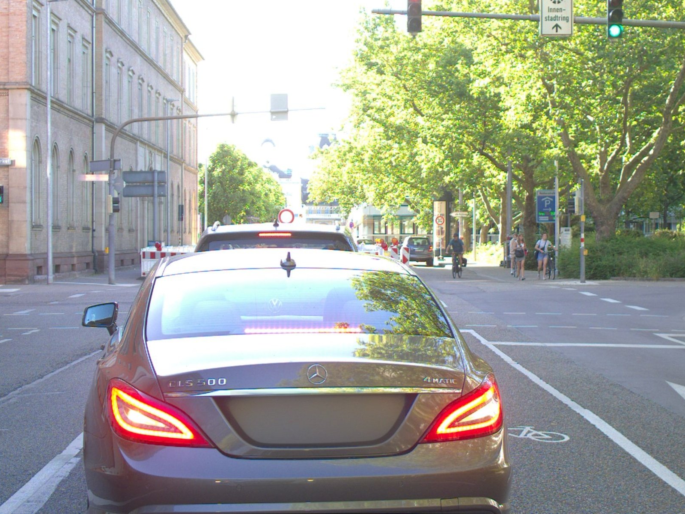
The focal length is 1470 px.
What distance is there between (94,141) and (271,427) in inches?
1939

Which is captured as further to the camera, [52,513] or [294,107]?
[294,107]

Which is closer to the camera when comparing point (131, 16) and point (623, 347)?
point (623, 347)

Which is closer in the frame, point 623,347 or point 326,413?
point 326,413

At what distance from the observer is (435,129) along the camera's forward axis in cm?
7165

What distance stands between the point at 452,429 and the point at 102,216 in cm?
5121

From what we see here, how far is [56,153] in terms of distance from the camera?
154ft

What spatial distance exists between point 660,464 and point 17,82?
1456 inches

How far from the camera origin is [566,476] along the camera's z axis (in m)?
9.42

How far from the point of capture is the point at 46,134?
149 ft

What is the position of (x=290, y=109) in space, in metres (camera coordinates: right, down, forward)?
(-1.68, -4.77, 47.80)

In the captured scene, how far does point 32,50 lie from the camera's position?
44231 mm

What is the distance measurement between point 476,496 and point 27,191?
39.9 m

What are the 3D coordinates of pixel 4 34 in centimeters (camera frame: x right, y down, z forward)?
(-1020, -665, 4426)

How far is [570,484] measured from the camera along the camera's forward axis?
29.6 ft

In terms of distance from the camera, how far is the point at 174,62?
3006 inches

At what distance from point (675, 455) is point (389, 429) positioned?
5.23 metres

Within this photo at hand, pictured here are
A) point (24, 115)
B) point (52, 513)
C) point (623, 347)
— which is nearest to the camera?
point (52, 513)

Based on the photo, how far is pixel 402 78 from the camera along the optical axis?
72913 millimetres

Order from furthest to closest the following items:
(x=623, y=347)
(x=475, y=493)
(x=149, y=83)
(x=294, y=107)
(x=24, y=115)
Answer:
1. (x=149, y=83)
2. (x=294, y=107)
3. (x=24, y=115)
4. (x=623, y=347)
5. (x=475, y=493)

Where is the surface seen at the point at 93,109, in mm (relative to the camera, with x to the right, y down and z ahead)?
(-8996, -5301, 52955)

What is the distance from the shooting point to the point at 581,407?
43.1 ft

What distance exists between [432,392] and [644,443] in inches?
222
